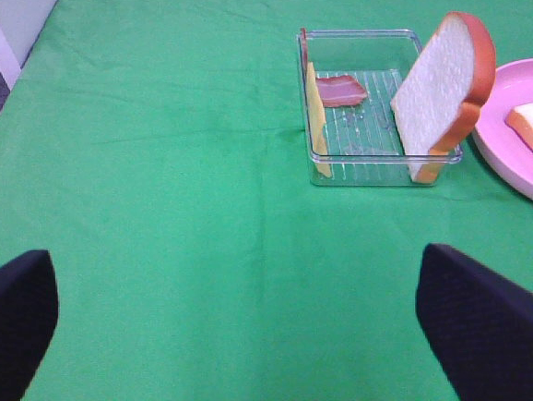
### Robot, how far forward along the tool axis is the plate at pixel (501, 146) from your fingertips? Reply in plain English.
Only counting the approach direction, the plate at pixel (501, 146) is forward of the fingertip plane by 0.326 meters.

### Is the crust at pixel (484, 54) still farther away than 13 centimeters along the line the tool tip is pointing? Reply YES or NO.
YES

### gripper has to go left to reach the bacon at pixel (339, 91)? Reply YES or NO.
NO

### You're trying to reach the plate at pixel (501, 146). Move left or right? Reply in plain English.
The side of the gripper that the plate at pixel (501, 146) is on is the right.

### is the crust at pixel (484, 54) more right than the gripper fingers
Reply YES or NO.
YES

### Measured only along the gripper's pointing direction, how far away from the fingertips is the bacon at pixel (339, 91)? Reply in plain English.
Counting only the direction the gripper points, the bacon at pixel (339, 91) is ahead of the jaw tips by 0.408 meters.

